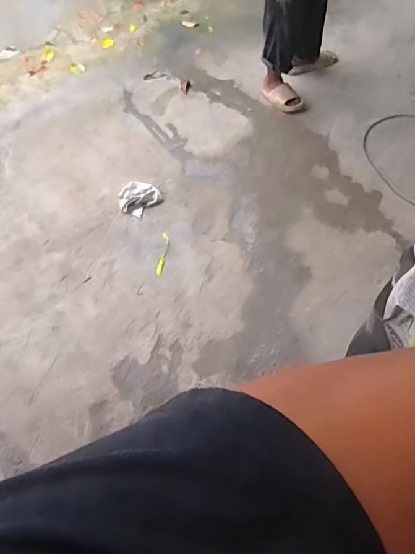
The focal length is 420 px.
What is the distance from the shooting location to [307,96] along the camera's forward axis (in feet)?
6.622

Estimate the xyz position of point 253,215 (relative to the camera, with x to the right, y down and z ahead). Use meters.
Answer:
(0.196, -0.262, 1.735)

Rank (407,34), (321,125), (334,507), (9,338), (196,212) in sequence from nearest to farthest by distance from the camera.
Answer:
1. (334,507)
2. (9,338)
3. (196,212)
4. (321,125)
5. (407,34)

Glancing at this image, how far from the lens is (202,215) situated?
5.750ft

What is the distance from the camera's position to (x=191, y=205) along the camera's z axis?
5.861ft

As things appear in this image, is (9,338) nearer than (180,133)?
Yes

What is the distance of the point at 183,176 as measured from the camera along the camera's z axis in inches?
73.72

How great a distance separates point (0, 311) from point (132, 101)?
125.6 cm

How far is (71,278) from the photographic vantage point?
170.3 centimetres

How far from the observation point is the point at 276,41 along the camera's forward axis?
68.69 inches

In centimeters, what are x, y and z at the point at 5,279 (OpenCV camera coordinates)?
(-79.1, 0.4, 172.7)

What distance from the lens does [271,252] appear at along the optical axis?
1657 millimetres

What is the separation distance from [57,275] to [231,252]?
0.692 metres

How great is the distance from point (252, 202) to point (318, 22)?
873 millimetres

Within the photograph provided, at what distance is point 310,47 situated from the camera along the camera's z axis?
1894 millimetres

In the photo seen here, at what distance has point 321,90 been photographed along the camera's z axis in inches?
80.29

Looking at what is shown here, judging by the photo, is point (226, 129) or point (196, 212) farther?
point (226, 129)

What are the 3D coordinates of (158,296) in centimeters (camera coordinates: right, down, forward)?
(-18.0, 7.0, 162.0)

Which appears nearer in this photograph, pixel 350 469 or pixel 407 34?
pixel 350 469

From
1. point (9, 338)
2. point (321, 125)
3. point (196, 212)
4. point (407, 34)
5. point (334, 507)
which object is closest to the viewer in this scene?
point (334, 507)

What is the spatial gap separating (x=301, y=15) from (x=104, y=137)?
1056mm

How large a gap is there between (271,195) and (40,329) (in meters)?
1.042

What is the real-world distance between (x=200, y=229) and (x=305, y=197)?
0.474 metres
